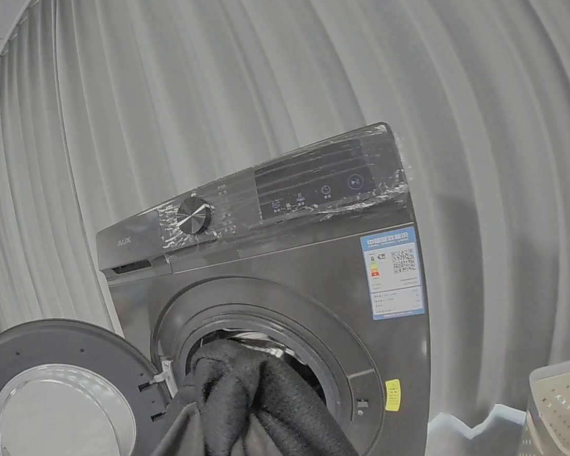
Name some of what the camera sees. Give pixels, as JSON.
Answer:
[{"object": "garment", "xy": [303, 447]}]

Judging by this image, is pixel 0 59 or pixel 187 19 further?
pixel 0 59

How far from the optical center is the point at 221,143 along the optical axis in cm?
92.5

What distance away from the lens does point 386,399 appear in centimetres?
35.3

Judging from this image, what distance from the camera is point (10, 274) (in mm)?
1468

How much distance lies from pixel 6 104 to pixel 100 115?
1.464m

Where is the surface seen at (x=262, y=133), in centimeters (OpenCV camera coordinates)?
(-6.7, -32.9, 91.9)

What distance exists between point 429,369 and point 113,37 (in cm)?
154.8

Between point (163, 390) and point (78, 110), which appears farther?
point (78, 110)

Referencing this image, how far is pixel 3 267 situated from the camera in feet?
4.992

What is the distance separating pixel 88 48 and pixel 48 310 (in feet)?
5.450

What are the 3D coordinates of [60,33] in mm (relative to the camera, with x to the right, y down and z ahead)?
(-1192, -1218, 1030)

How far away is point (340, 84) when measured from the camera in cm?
75.8

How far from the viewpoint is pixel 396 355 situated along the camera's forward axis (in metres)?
0.348

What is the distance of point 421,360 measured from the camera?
338mm

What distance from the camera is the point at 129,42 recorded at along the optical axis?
36.40 inches

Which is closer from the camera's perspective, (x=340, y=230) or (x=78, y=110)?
(x=340, y=230)

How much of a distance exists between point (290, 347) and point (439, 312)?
1.911 feet
